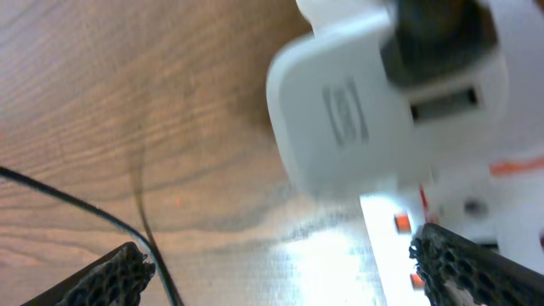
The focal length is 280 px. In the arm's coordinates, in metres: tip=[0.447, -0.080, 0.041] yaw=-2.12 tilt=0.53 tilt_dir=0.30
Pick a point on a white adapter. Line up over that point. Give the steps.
White adapter: at (367, 132)
Going straight down, the gripper lands at: (308, 212)
Gap right in the picture ≈ 0.031 m
Gap up in the picture ≈ 0.042 m
Picture right, in the arm's axes = (cos(yaw), sin(yaw)) = (cos(-2.12), sin(-2.12)) = (-0.522, -0.853)
Picture up, in the arm's axes = (-sin(yaw), cos(yaw)) = (0.853, -0.522)
Move = gap right × picture right + gap up × picture up = 0.031 × (-0.522, -0.853) + 0.042 × (0.853, -0.522) = (0.020, -0.048) m
Target = tip + move = (0.447, -0.080) + (0.020, -0.048) = (0.467, -0.128) m
Distance to move = √(0.020² + (-0.048)²) = 0.052 m
Already lined up (within 0.02 m)? 0.052 ≥ 0.02, so no
